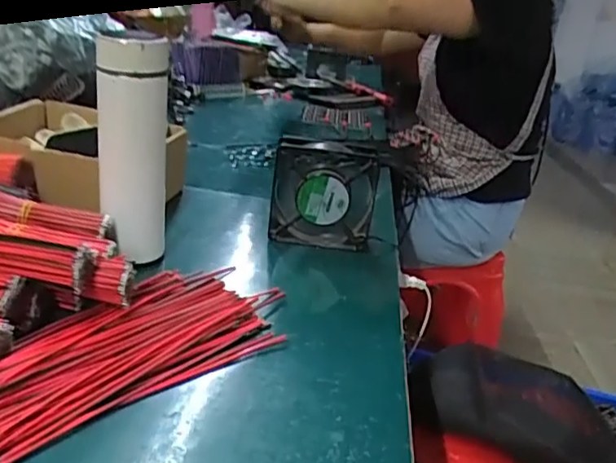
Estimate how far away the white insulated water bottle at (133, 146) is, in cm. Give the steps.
Opposite edges: (132, 29), (132, 262)
True size: about 23.6 cm
Apparent size = 262 - 29 = 233 px
Focal length: about 600 px
Depth = focal length * true size / apparent size = 600 * 23.6 / 233 = 60.8 cm
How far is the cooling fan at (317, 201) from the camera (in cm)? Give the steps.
Opposite edges: (329, 140), (314, 246)
True size: about 12.5 cm
Apparent size = sqrt((329 - 314)^2 + (246 - 140)^2) = 107 px
Depth = focal length * true size / apparent size = 600 * 12.5 / 107 = 70.1 cm
